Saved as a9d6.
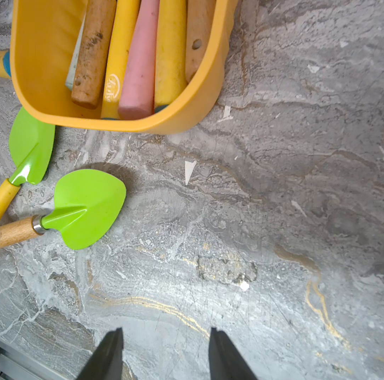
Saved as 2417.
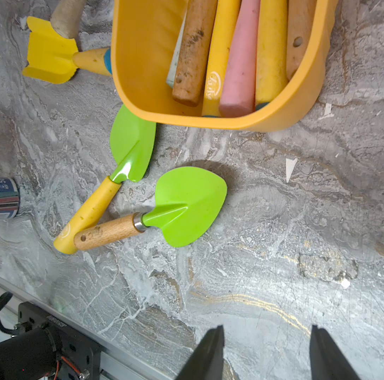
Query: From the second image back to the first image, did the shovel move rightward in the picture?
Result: No.
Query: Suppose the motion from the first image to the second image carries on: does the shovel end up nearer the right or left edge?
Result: Right.
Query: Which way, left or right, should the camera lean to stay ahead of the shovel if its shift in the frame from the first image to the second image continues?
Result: Right.
